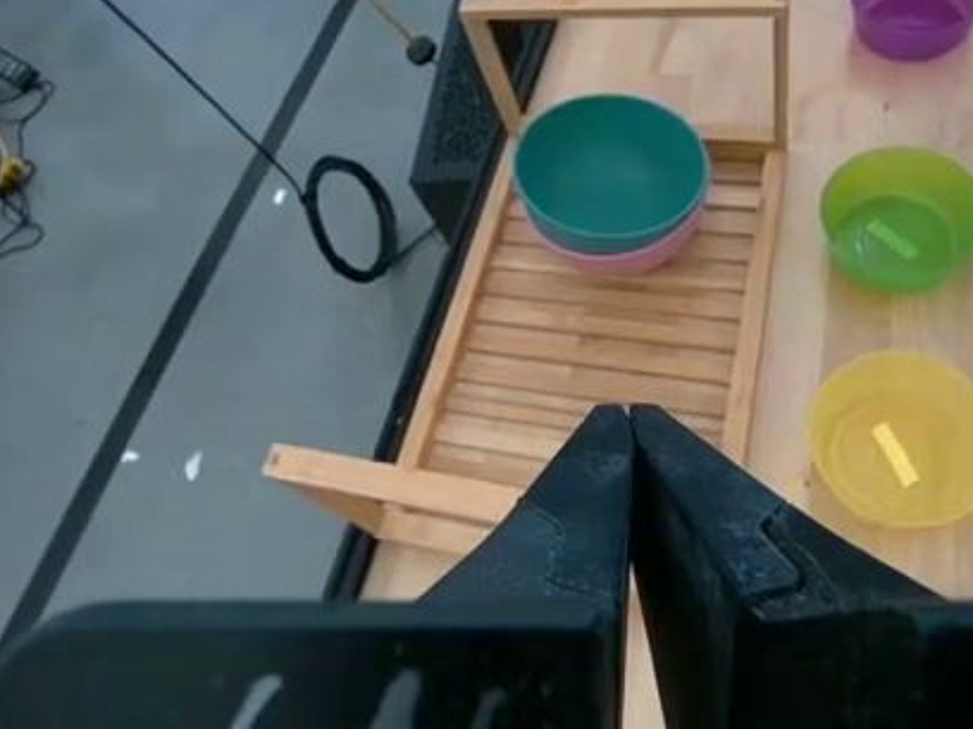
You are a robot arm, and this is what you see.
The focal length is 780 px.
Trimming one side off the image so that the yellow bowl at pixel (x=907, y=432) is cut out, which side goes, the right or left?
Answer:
Right
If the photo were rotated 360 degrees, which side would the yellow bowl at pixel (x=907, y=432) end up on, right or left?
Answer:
Right
